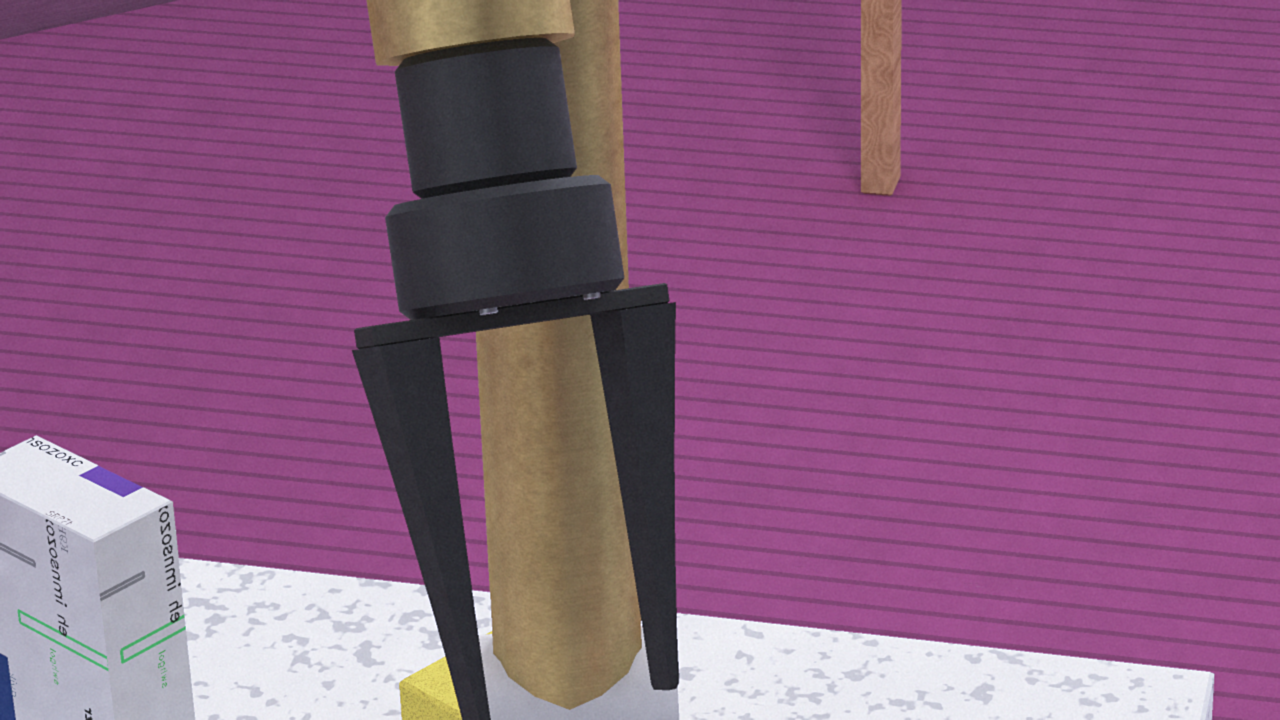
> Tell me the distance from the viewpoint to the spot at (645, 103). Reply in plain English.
Around 4.52 metres.
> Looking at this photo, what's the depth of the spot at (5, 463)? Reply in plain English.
1.51 metres.
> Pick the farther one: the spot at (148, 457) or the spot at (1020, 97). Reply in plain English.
Probably the spot at (1020, 97).
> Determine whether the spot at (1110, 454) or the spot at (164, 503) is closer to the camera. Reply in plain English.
Closer: the spot at (164, 503)
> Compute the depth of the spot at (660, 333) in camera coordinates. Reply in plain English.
Depth: 1.03 metres.
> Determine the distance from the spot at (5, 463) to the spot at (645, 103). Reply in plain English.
Around 3.05 metres, point to point.
